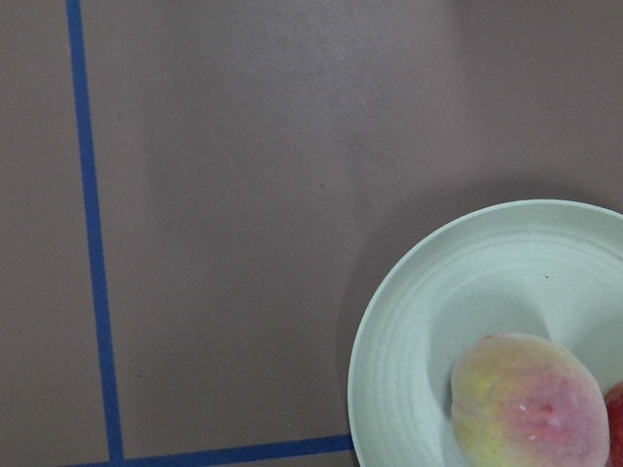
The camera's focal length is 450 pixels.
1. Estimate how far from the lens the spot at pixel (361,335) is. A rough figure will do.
Close to 26 centimeters.
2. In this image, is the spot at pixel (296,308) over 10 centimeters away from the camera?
Yep
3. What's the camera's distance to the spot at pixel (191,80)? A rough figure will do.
It's roughly 31 centimeters from the lens.
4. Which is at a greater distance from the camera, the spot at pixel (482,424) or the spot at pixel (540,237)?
The spot at pixel (540,237) is farther.
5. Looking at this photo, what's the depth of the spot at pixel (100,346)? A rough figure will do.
The camera is 30 centimeters from the spot at pixel (100,346).
